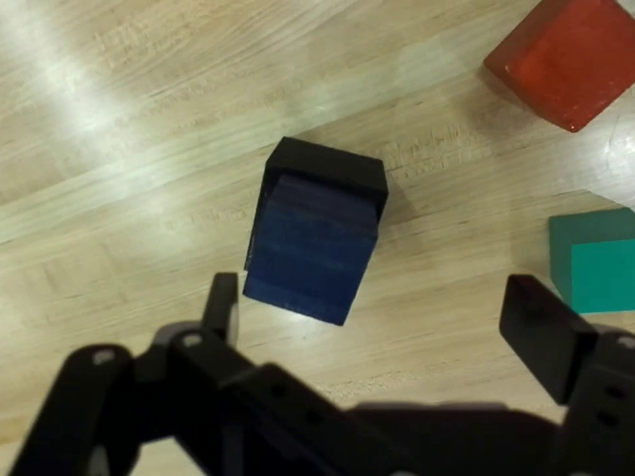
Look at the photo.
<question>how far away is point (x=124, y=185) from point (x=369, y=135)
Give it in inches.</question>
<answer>6.9in.</answer>
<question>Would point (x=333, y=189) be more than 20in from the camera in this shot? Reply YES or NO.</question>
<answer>NO.</answer>
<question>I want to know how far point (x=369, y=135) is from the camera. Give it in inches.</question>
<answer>12.0in.</answer>
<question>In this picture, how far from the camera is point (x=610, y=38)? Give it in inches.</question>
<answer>8.7in.</answer>
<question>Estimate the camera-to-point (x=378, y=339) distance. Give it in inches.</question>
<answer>14.3in.</answer>
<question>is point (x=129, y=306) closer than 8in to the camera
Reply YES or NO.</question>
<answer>NO.</answer>
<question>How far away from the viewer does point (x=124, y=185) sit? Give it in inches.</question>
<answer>13.3in.</answer>
